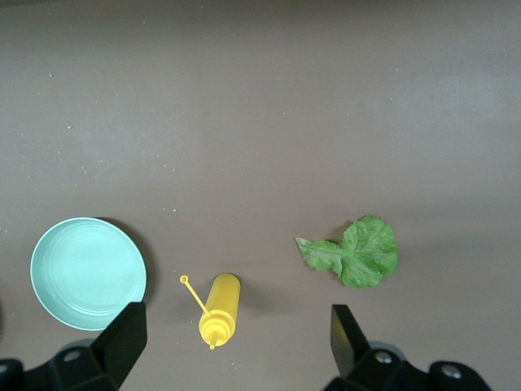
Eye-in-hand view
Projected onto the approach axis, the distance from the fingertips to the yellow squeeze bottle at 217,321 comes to 0.222m.
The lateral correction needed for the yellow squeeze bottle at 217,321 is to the left.
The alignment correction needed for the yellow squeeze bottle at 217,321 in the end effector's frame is 0.044m to the left and 0.125m down.
